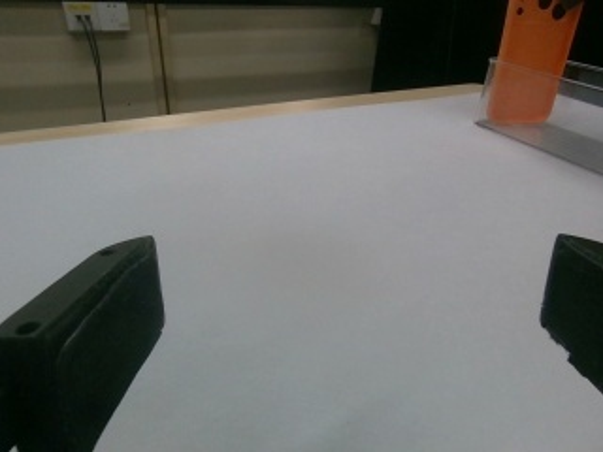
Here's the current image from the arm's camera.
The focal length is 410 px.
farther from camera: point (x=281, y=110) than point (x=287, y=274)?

yes

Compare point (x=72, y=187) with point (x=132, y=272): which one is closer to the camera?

point (x=132, y=272)

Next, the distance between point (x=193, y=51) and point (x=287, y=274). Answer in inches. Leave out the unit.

55

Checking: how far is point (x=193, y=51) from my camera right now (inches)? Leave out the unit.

56

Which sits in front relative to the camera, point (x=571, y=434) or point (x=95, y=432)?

point (x=95, y=432)

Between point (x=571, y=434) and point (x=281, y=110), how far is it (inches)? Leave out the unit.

18

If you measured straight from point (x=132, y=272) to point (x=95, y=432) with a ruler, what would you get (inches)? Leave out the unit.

1

